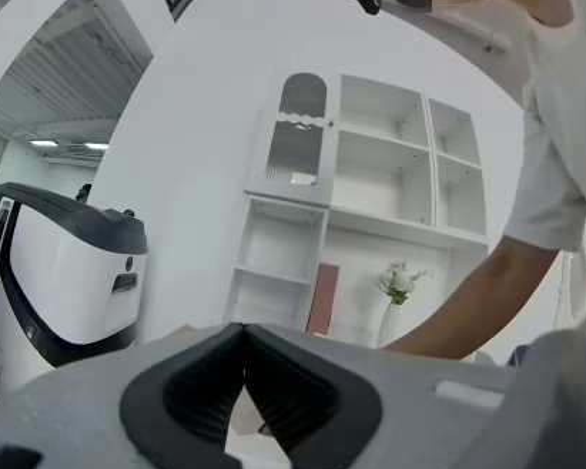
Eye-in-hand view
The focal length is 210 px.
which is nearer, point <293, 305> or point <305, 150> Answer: Point <305, 150>.
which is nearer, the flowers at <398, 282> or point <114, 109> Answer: The flowers at <398, 282>.
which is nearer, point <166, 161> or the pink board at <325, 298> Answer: The pink board at <325, 298>.
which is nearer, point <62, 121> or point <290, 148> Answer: Point <290, 148>.
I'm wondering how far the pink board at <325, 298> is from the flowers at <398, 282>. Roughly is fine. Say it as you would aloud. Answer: Twenty-eight centimetres.
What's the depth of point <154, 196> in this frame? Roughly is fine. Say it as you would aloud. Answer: Ninety-seven centimetres.
